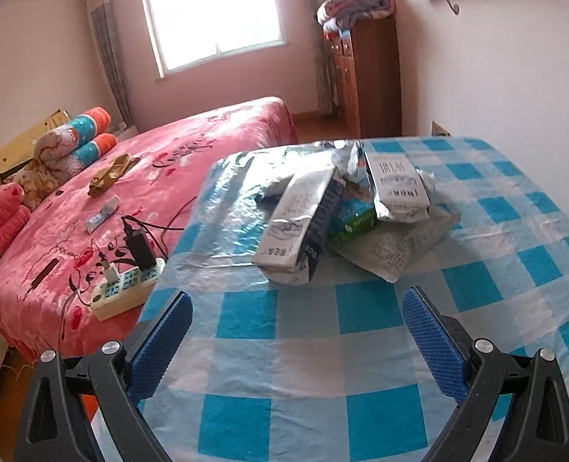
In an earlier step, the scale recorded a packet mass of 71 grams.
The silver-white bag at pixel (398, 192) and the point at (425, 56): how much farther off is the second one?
The point at (425, 56) is 28.0in farther back.
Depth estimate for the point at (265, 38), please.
Approximately 84.8in.
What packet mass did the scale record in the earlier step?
The scale recorded a packet mass of 71 grams.
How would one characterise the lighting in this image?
Bright, with daylight from a window
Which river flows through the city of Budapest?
The Danube
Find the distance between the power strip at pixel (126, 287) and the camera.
Estimated at 15.6in.
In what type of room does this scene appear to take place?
The scene appears to take place in a bedroom.
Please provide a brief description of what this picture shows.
Several packets lie in a pile on a blue and white checked surface between two gripper fingers, with a pink-covered bed and a wooden cabinet behind.
